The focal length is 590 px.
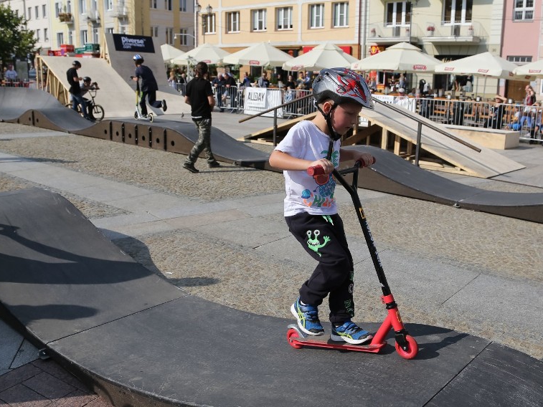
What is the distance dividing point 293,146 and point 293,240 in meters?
3.63

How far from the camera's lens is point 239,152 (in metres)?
12.5

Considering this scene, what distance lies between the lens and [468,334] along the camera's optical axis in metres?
3.60

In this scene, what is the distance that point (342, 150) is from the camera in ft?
12.5

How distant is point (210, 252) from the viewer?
20.9 feet

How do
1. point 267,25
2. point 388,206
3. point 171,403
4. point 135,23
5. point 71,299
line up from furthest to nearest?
point 135,23, point 267,25, point 388,206, point 71,299, point 171,403

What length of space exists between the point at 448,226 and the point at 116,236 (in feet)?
13.9

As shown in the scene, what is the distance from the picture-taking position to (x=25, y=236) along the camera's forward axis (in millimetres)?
4996

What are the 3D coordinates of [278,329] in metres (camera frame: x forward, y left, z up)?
(3.92, -0.05, -0.84)

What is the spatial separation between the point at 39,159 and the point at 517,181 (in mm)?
9702

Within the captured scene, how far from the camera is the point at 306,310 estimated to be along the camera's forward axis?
3571 mm

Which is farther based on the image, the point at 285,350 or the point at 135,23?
the point at 135,23

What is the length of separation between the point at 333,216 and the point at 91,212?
525 cm

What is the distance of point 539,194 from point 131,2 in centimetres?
5887

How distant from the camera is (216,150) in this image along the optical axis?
40.7 ft

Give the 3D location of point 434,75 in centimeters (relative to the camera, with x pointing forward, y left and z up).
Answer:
(3735, -1034, 813)

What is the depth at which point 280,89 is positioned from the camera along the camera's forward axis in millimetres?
23295

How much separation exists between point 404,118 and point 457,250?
846cm

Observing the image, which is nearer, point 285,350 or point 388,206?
point 285,350

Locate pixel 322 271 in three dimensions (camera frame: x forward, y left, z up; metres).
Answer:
(3.40, -0.29, -0.40)

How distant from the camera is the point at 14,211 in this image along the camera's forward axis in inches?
207

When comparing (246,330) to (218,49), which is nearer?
(246,330)

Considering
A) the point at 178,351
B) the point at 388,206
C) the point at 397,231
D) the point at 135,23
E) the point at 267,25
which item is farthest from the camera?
the point at 135,23
